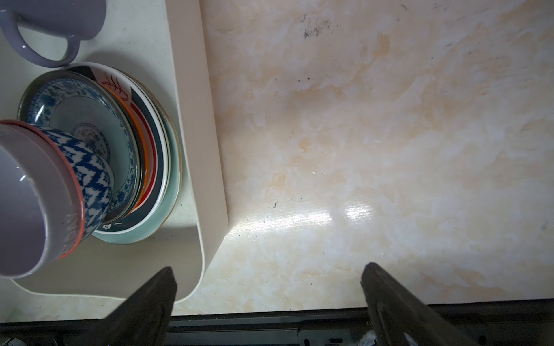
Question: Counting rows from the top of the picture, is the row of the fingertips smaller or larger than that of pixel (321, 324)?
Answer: Smaller.

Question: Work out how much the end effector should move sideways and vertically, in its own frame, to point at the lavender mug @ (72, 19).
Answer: Left 20.7cm, up 12.4cm.

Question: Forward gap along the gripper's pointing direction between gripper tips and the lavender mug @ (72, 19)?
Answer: Approx. 18.9cm.

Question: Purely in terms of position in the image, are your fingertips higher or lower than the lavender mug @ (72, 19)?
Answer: Lower.

